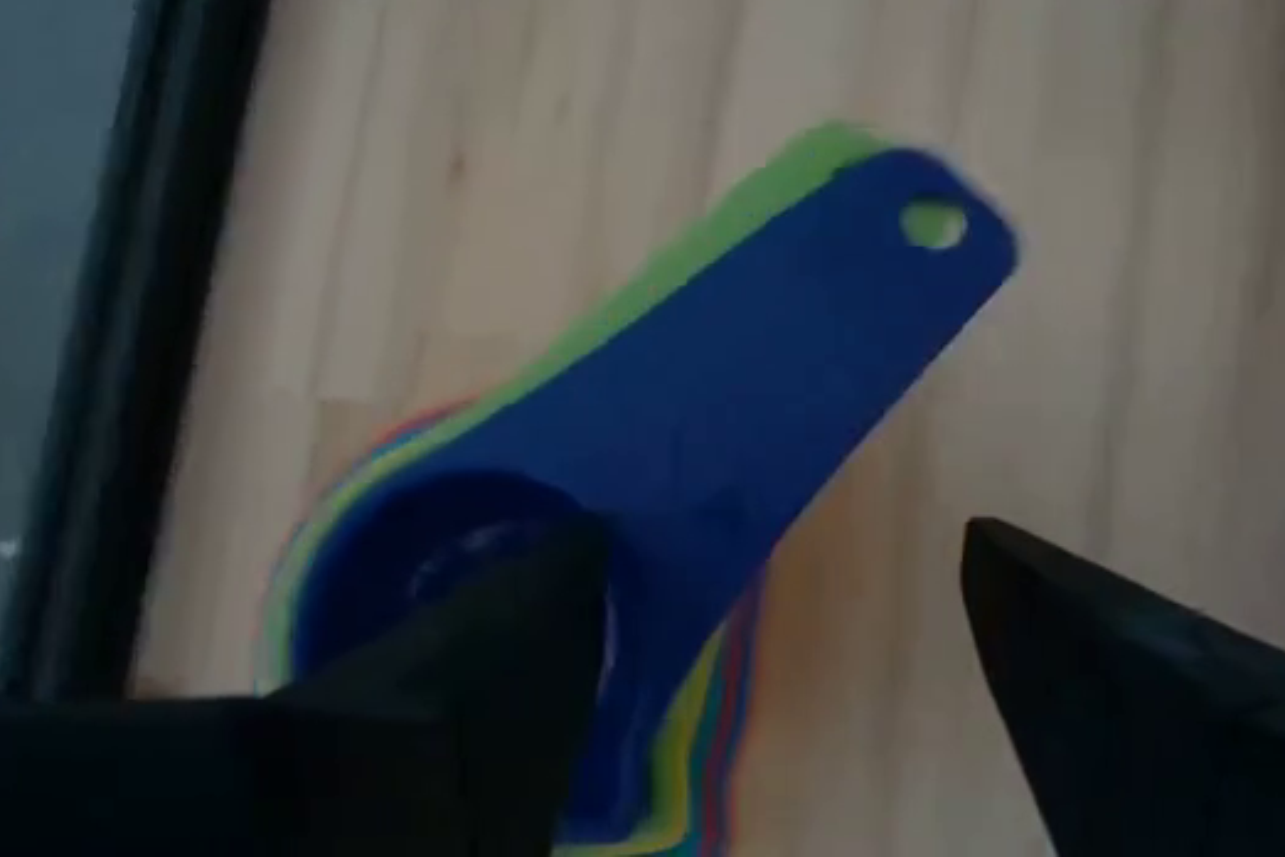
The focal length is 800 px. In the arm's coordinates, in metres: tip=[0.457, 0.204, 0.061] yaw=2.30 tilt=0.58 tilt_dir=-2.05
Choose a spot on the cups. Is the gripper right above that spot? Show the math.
Cups: pixel (675, 486)
Going straight down, the gripper lands at: (847, 564)
Offset right in the image ≈ -0.015 m
Offset up in the image ≈ 0.009 m
Image right, in the arm's axes = (cos(yaw), sin(yaw)) = (cos(2.30), sin(2.30)) = (-0.666, 0.746)
Image up, in the arm's axes = (-sin(yaw), cos(yaw)) = (-0.746, -0.666)
Move = offset right × image right + offset up × image up = -0.015 × (-0.666, 0.746) + 0.009 × (-0.746, -0.666) = (0.003, -0.017) m
Goal = tip + move = (0.457, 0.204) + (0.003, -0.017) = (0.460, 0.187) m
Distance to move = √(0.003² + (-0.017)²) = 0.017 m
Lined up (within 0.02 m)? 0.017 < 0.02, so yes
